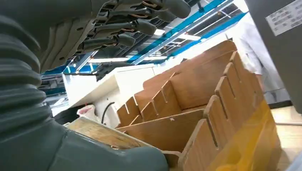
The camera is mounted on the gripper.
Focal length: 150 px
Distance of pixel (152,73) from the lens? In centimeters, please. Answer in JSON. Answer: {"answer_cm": 66.2}
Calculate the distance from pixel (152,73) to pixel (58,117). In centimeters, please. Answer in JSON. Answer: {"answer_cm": 78.3}
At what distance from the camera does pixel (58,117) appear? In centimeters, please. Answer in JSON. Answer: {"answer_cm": 102.9}
